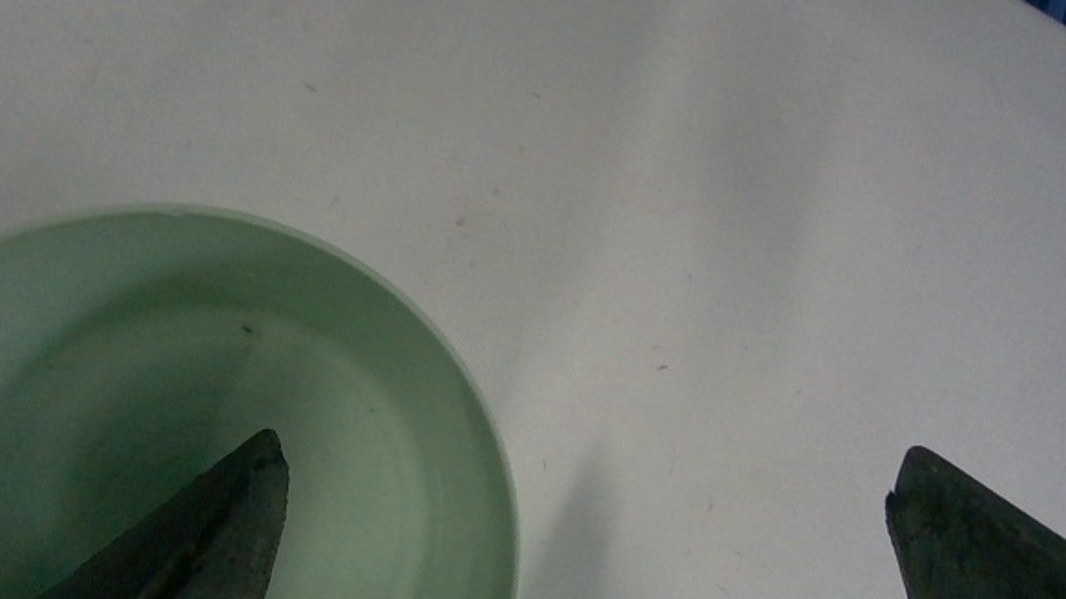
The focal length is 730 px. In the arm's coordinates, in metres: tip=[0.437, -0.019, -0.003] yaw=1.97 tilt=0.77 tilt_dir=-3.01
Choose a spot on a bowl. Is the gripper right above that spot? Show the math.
Bowl: pixel (203, 442)
Spot straight below the gripper: (491, 452)
Error right in the picture ≈ -0.061 m
Error up in the picture ≈ 0.001 m
Picture right, in the arm's axes = (cos(yaw), sin(yaw)) = (cos(1.97), sin(1.97)) = (-0.389, 0.921)
Picture up, in the arm's axes = (-sin(yaw), cos(yaw)) = (-0.921, -0.389)
Move = error right × picture right + error up × picture up = -0.061 × (-0.389, 0.921) + 0.001 × (-0.921, -0.389) = (0.023, -0.057) m
Goal = tip + move = (0.437, -0.019) + (0.023, -0.057) = (0.460, -0.076) m
Length of the move = √(0.023² + (-0.057)²) = 0.061 m
Lined up (within 0.02 m)? 0.061 ≥ 0.02, so no
